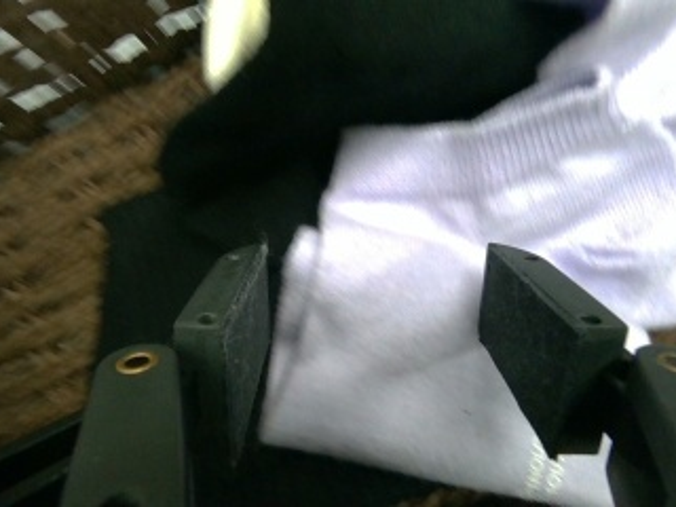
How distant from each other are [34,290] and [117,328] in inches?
1.29

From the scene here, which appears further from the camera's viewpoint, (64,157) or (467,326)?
(64,157)

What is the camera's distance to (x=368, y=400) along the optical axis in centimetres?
10.4

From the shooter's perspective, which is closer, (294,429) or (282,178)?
(294,429)

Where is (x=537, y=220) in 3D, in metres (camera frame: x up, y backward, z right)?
(0.008, -0.114, 0.049)

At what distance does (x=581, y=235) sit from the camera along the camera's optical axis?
0.387ft

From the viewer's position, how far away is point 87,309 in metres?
0.134

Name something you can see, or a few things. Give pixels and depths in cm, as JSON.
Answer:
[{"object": "black cloth", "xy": [387, 87], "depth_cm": 9.4}, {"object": "pale lilac-white cloth", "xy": [516, 191], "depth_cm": 11.0}]

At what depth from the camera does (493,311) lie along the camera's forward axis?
0.291 ft

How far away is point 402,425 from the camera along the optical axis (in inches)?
4.07

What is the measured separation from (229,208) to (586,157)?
0.284 ft

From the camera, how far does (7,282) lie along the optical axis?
0.135 metres

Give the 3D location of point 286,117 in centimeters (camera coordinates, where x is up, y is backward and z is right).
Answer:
(2.9, -9.6, -1.1)

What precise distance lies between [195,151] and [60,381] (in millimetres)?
82

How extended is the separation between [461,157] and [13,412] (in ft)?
0.459

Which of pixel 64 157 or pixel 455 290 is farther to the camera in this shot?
pixel 64 157

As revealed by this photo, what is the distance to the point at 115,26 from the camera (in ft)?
0.437

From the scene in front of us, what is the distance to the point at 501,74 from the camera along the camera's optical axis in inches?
3.88
